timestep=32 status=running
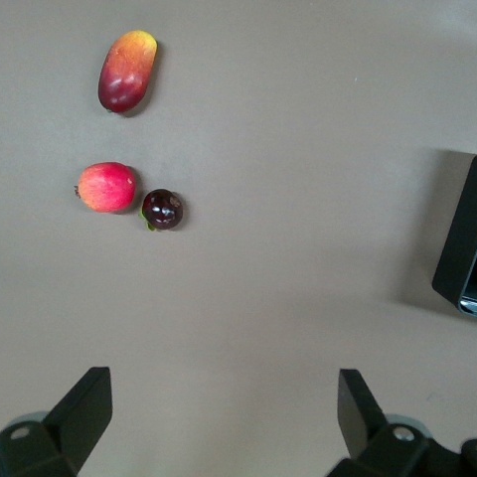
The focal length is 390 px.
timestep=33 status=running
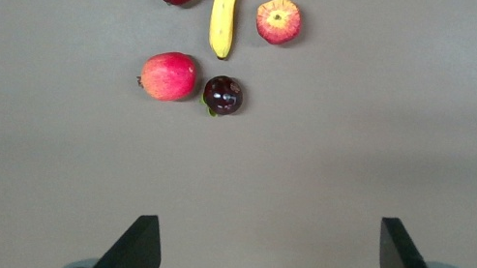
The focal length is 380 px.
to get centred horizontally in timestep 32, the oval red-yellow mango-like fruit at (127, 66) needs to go right.
